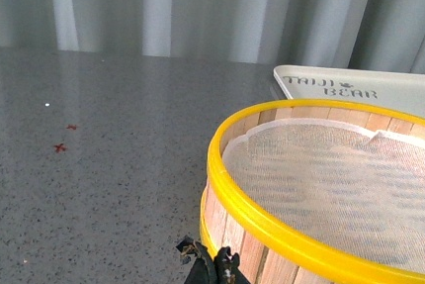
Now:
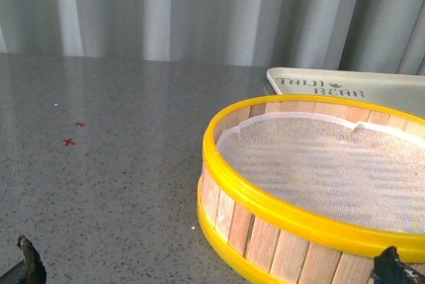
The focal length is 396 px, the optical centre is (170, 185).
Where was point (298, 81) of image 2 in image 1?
[307, 80]
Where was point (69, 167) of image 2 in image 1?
[59, 177]
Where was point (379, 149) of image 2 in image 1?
[400, 161]
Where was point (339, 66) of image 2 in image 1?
[349, 64]
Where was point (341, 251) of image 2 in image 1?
out of view
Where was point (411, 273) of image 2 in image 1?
on the gripper
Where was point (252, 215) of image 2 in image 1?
[265, 247]
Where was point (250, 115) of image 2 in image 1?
[259, 122]
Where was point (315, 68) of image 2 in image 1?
[325, 66]
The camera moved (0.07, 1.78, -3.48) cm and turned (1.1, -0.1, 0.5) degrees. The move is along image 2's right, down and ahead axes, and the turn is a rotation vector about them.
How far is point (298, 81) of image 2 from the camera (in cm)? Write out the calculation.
Same point in image 1: (307, 80)
Lens distortion: small
Corrected for the turn = (307, 80) rotated by (-1.1, 0.1, -0.5) degrees = (306, 87)
Shift in x = 306 - 298 = 8 px, too small to triangulate
Estimated depth ≈ 66.9 cm
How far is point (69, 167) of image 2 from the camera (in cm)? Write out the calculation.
Same point in image 1: (59, 177)
Lens distortion: small
Corrected for the turn = (59, 177) rotated by (-1.1, 0.1, -0.5) degrees = (60, 186)
Shift in y = 186 - 167 = 19 px
Pixels from centre = 186 - 185 = 1 px
Depth = (focal length · move down - pixels from centre · move ahead) / shift = (396 · 1.78 - 1 · (-3.48)) / 19 = (704.88 - (-3.48)) / 19 = 708.36 / 19 = 37.3 cm
